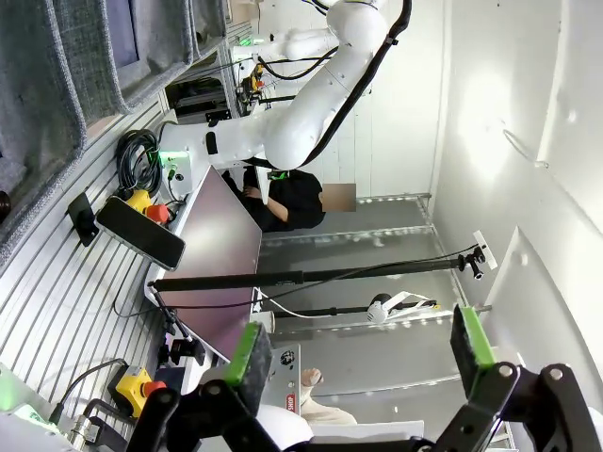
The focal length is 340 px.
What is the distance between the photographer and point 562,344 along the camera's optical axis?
65.95 inches

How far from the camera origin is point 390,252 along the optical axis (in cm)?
356.1

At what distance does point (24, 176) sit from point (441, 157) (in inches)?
159.19

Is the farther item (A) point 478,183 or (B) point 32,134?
(A) point 478,183

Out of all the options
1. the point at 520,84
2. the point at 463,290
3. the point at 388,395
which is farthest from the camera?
the point at 463,290

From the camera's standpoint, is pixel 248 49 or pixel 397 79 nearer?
pixel 248 49

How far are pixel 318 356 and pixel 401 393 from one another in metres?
0.813

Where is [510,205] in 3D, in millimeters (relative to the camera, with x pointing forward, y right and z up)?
(2318, 1627, 202)

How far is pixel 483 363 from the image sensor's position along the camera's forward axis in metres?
0.093

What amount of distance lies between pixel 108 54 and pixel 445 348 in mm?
3243

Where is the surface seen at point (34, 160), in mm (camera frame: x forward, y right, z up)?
(238, -245, 65)

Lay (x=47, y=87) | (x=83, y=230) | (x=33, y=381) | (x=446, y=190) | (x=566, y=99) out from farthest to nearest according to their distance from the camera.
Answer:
(x=446, y=190)
(x=566, y=99)
(x=83, y=230)
(x=33, y=381)
(x=47, y=87)

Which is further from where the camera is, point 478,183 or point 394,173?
point 394,173

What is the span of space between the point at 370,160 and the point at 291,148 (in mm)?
3306

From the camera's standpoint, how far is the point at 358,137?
371.0 centimetres

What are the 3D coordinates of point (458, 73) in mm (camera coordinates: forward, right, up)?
(2905, 1561, 1576)

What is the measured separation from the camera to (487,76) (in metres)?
2.361

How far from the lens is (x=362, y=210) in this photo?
4.086m

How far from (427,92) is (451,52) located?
21.59 inches

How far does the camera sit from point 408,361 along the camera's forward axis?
2.797 metres

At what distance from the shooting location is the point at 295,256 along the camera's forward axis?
362.1 cm

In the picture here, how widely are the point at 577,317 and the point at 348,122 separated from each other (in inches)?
114.91

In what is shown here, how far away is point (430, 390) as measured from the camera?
2.594m
